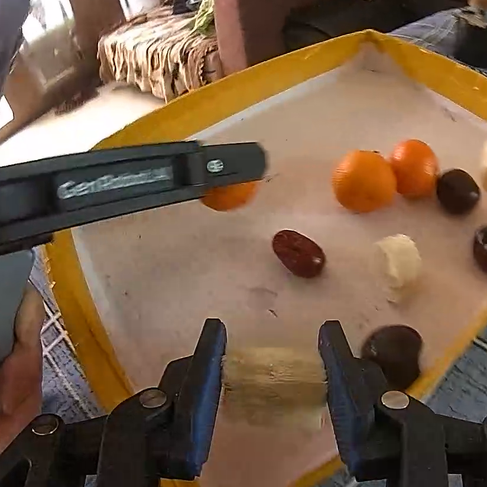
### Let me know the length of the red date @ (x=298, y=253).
roughly 3.2 cm

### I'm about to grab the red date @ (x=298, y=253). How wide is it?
roughly 1.9 cm

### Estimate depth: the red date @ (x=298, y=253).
roughly 18.2 cm

